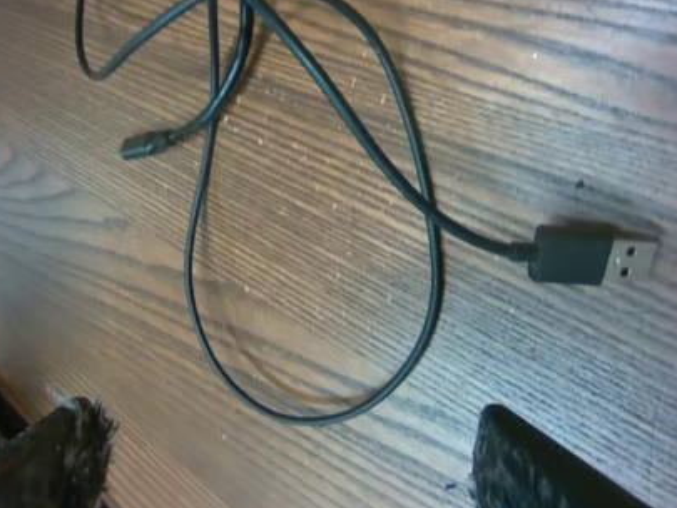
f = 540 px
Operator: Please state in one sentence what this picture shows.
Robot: The picture shows a black USB cable lying loosely looped on a wooden surface, with dark gripper tips visible at the lower edge.
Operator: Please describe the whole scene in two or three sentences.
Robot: A black cable lies in loose loops on a brown, wood-grained surface, with a USB connector at the right and a smaller connector at the upper left. Small light specks are scattered over the surface. Two dark, rough-looking gripper tips extend into view from the lower left and lower right.
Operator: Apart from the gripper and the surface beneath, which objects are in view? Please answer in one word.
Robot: Cable
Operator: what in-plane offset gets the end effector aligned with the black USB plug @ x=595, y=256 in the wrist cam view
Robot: right: 78 millimetres, then up: 6 millimetres
